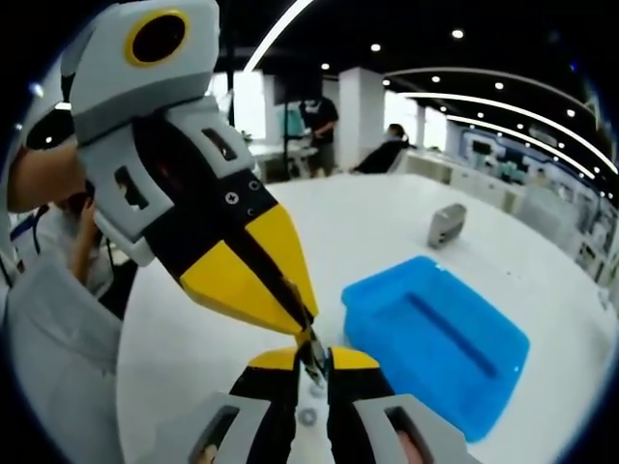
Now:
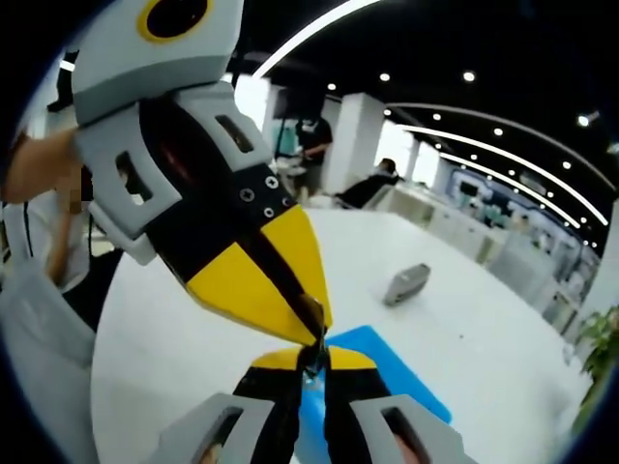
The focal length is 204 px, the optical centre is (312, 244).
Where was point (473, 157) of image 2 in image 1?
[480, 115]
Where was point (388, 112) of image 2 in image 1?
[387, 82]
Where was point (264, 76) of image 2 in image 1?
[255, 69]
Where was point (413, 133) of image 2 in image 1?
[416, 99]
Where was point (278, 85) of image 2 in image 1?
[271, 75]
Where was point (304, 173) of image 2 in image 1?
[316, 153]
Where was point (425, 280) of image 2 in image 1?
[463, 220]
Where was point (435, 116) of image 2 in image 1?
[434, 79]
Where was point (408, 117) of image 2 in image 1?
[408, 84]
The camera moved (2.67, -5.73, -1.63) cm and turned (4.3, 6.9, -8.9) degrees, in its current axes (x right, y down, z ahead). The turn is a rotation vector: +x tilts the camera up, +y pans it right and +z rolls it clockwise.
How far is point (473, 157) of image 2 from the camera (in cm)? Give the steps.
Same point in image 1: (480, 115)
Lens distortion: too large to triangulate
Depth ≈ 383.0 cm
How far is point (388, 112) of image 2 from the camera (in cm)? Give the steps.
Same point in image 1: (387, 82)
Lens distortion: too large to triangulate
Depth ≈ 380.4 cm
